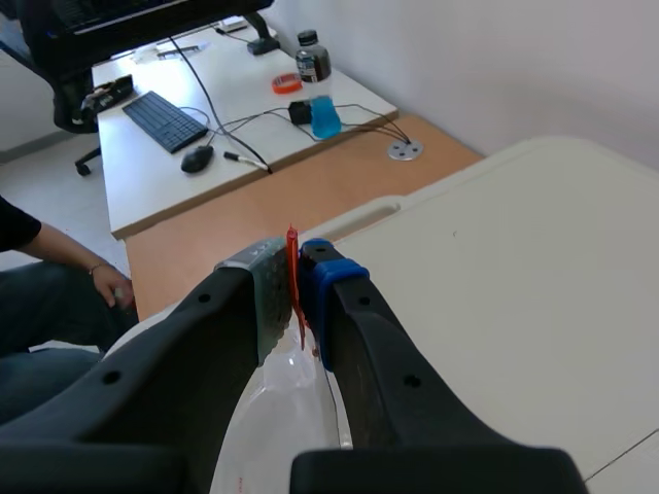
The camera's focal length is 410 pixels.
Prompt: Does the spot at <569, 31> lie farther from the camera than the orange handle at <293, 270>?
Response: yes

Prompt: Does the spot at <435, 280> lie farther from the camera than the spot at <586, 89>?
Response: no

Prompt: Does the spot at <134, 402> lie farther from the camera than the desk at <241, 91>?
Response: no

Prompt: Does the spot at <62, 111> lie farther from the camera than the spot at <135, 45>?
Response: yes

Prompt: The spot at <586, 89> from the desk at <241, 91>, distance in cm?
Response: 92.9 cm

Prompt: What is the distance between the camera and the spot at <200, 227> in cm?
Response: 80.6 cm

